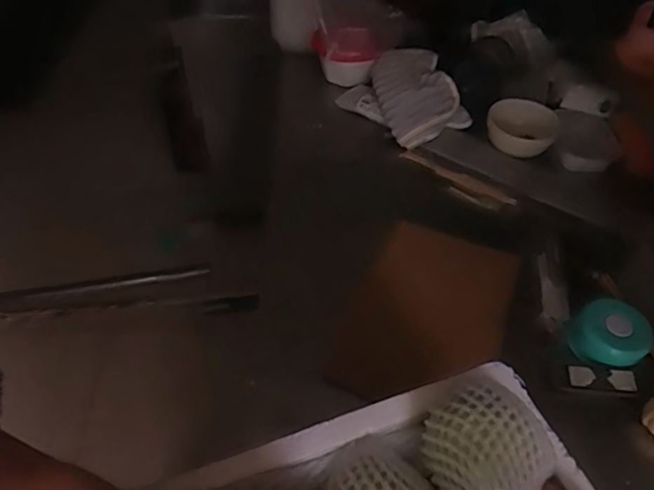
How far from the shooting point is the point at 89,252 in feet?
5.315

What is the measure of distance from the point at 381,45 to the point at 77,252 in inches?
46.55

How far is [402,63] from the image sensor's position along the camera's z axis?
35.35 inches

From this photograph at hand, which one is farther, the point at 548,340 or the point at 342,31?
the point at 342,31

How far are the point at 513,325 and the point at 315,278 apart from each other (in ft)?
2.581

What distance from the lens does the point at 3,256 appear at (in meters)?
1.452

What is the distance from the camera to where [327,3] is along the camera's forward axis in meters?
0.857

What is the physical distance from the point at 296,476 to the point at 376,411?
0.238 ft

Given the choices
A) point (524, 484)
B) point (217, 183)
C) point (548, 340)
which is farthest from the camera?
point (217, 183)

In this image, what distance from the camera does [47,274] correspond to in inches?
60.37

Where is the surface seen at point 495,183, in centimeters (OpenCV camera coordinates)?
(25.4, -9.3, 78.4)

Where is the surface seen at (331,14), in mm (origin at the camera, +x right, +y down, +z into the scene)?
(7, -392, 885)

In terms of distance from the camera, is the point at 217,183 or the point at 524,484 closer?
the point at 524,484

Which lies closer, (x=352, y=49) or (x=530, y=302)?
(x=530, y=302)

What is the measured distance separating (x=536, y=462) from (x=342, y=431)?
13.1 cm

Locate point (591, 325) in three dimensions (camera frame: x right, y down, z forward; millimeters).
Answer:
(311, 95, 611)

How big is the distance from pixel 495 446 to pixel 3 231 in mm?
1543

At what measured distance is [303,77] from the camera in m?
1.072

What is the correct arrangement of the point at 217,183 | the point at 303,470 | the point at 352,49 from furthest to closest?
the point at 217,183, the point at 352,49, the point at 303,470

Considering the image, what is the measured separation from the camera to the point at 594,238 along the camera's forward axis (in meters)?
0.697

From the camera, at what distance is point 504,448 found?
12.91 inches

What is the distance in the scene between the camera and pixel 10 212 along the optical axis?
58.48 inches

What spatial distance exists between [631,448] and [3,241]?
1.546m
